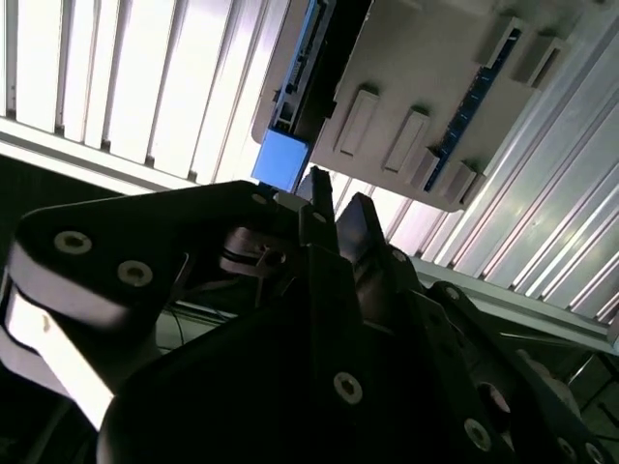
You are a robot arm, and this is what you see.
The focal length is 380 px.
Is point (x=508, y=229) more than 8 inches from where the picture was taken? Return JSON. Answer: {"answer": true}
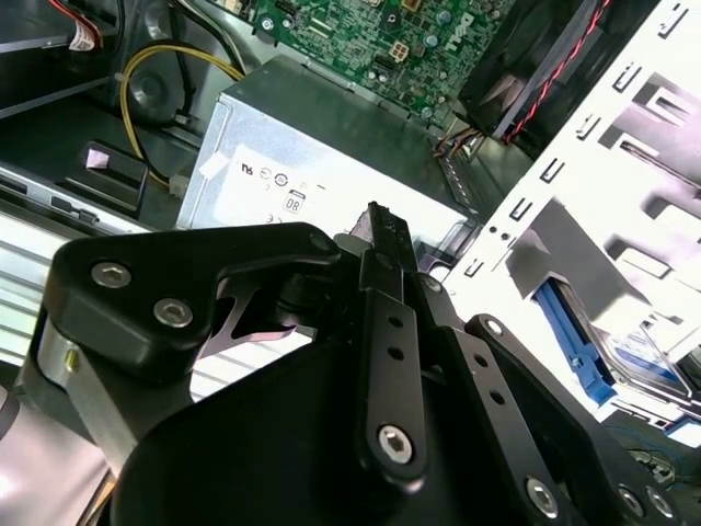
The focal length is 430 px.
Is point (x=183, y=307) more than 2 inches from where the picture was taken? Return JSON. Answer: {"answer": true}
